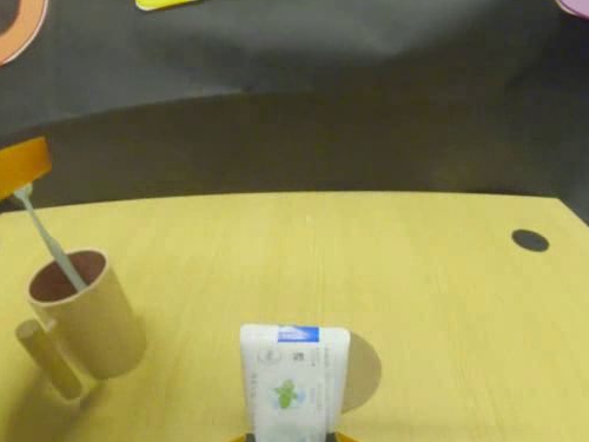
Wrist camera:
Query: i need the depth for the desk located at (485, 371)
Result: 0.250 m
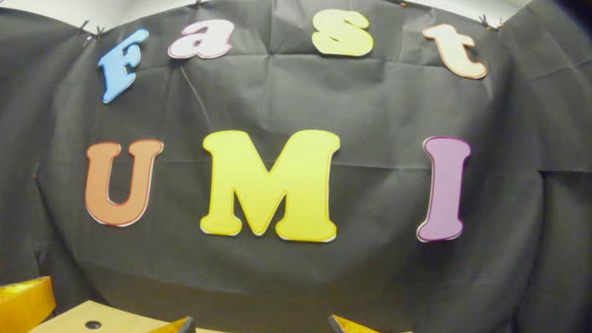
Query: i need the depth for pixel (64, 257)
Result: 0.578 m
